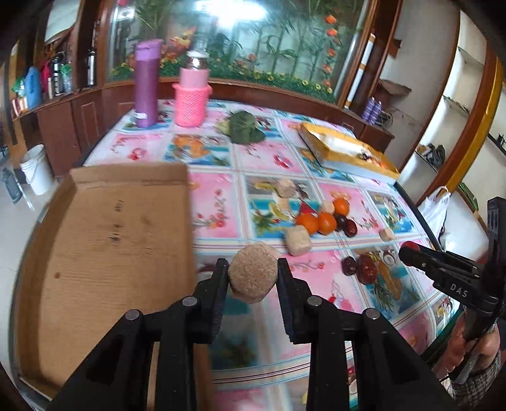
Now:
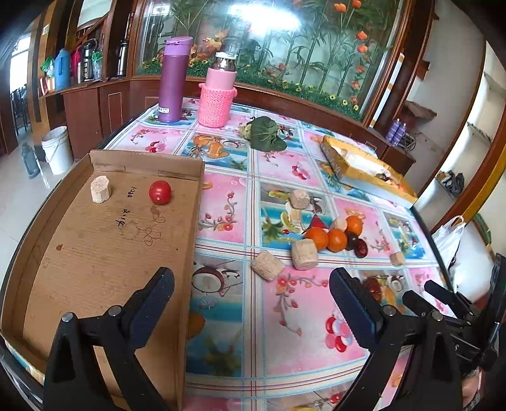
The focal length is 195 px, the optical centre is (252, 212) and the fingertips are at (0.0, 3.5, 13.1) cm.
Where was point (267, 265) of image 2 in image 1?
[264, 255]
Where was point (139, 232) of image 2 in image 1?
[134, 245]
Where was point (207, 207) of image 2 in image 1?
[197, 207]
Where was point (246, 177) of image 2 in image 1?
[230, 172]
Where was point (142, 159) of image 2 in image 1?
[124, 170]
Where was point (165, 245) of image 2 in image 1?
[162, 253]
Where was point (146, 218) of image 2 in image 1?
[138, 230]
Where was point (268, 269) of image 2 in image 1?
[265, 260]
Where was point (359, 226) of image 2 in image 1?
[346, 207]
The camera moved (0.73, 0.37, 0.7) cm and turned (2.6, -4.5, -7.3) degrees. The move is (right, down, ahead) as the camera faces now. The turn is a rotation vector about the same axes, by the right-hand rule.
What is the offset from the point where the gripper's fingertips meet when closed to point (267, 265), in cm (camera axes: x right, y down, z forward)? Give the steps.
Match in image 1: (264, 255)
Lens distortion: small
Corrected for the turn = (264, 255) rotated by (-2.6, 4.5, 7.3) degrees = (273, 267)
Disparity in x = 273 − 267 = 6 px, too small to triangulate
Depth by eye ≈ 19.2 cm
Right of the camera ≈ 1.5 cm
Down from the camera ≈ 5.4 cm
Offset = (right, down, depth) − fingertips = (1.5, 5.4, 19.2) − (0.0, 3.5, 13.1) = (1.5, 1.9, 6.1) cm
Would closing now pinch that exact spot? no
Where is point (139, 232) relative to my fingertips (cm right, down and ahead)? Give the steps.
Match in image 1: (134, 245)
Lens distortion: too large to triangulate
Depth by eye ≈ 19.7 cm
Right of the camera ≈ -13.0 cm
Down from the camera ≈ 2.3 cm
Offset = (right, down, depth) − fingertips = (-13.0, 2.3, 19.7) − (0.0, 3.5, 13.1) = (-13.0, -1.2, 6.6) cm
Would closing now pinch that exact spot? no
